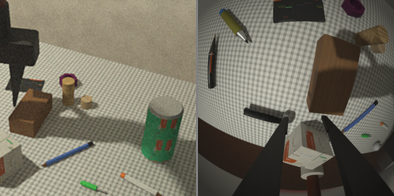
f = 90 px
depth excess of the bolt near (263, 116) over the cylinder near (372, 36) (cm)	7.6
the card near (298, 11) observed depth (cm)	10.3
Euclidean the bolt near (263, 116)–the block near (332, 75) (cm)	12.6
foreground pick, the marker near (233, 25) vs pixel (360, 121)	marker near (233, 25)
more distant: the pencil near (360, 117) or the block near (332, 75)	pencil
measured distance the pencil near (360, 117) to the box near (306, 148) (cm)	14.2
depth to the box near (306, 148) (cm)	12.4
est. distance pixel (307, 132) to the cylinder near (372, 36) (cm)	19.0
